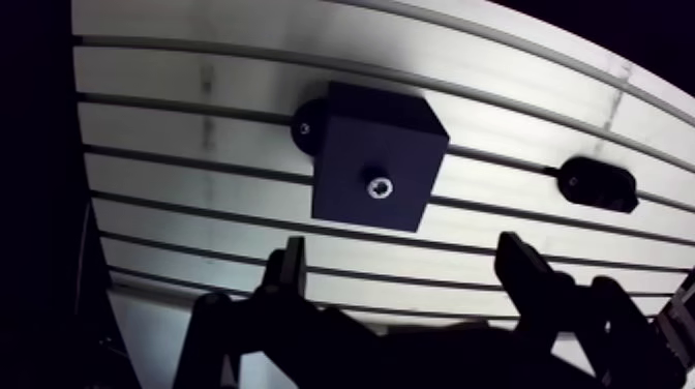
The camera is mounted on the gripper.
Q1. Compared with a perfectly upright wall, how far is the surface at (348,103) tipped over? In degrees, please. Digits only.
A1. 0

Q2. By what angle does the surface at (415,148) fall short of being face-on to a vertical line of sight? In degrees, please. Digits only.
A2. 1

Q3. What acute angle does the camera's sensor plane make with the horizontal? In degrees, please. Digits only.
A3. 33

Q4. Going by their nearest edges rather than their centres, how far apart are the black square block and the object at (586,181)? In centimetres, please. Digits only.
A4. 15.0

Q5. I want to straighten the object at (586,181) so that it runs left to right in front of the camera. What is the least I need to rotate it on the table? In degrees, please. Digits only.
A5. 1

